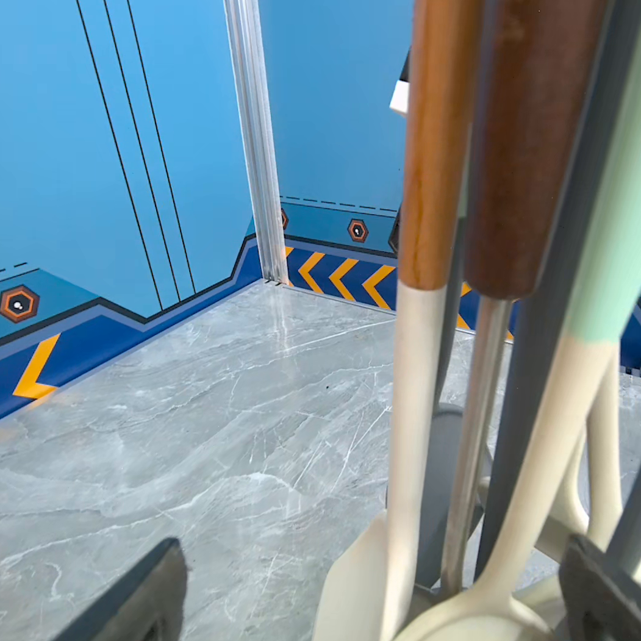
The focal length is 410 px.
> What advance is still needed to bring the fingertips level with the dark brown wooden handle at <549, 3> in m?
0.018 m.
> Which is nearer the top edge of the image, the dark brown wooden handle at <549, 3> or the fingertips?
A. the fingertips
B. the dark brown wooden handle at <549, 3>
B.
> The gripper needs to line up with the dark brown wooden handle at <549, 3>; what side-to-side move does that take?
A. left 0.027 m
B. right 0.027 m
B.
